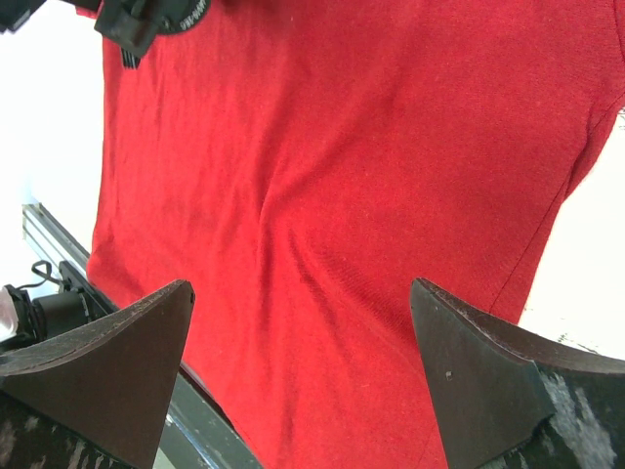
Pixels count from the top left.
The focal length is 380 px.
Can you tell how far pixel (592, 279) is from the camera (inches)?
7.0

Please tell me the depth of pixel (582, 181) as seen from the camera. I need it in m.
0.175

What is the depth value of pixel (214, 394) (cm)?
38.7

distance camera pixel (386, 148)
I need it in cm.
23.2

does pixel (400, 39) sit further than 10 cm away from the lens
Yep

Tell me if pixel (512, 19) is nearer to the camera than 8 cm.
Nope

